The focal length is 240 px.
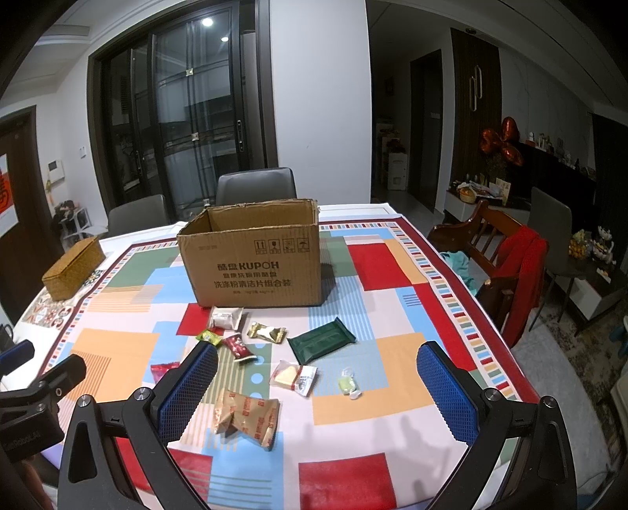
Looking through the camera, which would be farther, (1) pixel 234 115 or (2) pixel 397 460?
(1) pixel 234 115

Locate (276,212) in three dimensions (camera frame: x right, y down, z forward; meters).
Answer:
(-0.083, -0.115, 0.472)

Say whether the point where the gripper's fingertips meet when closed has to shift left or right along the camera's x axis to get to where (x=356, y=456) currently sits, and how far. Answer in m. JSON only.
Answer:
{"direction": "right", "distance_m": 0.043}

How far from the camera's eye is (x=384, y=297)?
43.4 cm

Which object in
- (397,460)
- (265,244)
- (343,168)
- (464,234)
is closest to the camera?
(397,460)

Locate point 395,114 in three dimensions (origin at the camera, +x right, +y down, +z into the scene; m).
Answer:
(1.243, -2.507, 3.167)

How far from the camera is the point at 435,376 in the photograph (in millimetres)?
87

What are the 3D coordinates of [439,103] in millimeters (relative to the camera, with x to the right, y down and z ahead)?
(1426, -1955, 2071)

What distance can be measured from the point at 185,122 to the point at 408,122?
2.991 meters

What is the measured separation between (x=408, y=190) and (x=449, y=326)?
3.524 m

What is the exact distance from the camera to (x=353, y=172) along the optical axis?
146.5 centimetres

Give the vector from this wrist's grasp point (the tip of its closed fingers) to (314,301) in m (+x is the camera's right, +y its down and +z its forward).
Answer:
(-0.007, 0.017, 0.283)

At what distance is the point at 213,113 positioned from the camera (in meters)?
1.262

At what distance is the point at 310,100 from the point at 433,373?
152.0 centimetres

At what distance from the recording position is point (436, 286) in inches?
17.56

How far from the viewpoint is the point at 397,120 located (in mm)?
3146

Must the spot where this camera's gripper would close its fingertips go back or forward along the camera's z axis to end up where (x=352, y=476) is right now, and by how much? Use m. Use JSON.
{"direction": "forward", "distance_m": 0.059}

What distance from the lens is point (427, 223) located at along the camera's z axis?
8.108ft

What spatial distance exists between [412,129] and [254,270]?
11.372 ft

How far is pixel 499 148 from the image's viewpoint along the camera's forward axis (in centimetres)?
178.1

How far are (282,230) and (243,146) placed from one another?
137.6cm

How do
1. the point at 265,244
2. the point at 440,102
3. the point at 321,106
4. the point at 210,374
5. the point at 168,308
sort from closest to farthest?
the point at 210,374 < the point at 265,244 < the point at 168,308 < the point at 321,106 < the point at 440,102

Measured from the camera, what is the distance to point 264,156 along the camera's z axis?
1.425 m

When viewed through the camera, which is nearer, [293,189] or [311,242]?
[311,242]

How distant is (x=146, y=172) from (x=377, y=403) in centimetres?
210.3

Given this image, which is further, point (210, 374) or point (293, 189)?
point (293, 189)

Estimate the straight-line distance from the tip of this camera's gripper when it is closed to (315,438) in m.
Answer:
0.190
